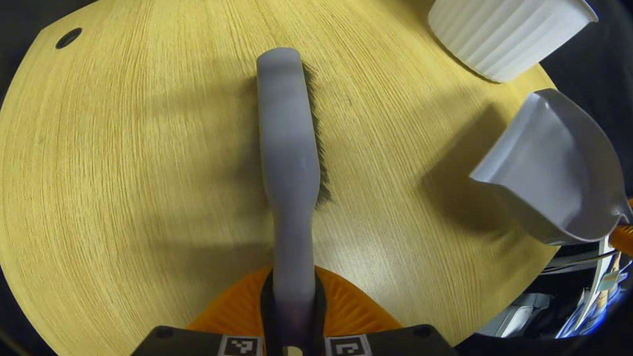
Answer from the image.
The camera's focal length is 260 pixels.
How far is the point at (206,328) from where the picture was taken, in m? I'd say 0.076 m.
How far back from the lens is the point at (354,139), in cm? Roughly 18.0 cm.
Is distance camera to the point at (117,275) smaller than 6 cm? no
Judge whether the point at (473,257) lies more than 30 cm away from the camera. no
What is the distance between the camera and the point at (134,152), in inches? It's roughly 5.9 in from the lens.
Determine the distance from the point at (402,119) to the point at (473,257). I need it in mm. Just about 154 mm.
